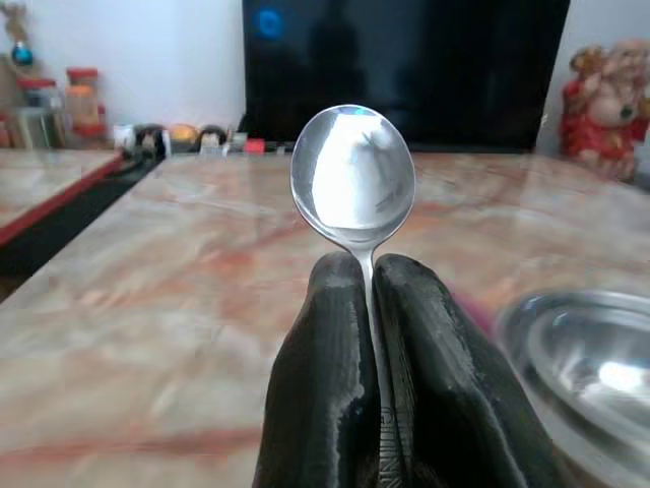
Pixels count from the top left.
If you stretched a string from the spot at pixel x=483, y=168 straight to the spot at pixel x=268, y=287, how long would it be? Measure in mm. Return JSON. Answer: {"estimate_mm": 603}
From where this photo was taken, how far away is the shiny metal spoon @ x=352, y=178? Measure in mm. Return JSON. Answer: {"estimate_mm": 127}
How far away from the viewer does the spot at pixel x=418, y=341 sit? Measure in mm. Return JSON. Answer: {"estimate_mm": 66}
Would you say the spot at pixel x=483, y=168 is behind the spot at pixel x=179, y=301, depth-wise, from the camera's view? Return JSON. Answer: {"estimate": true}
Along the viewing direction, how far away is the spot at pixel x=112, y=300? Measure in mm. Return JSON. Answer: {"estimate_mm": 361}
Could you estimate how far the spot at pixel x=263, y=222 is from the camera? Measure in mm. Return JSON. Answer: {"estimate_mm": 523}
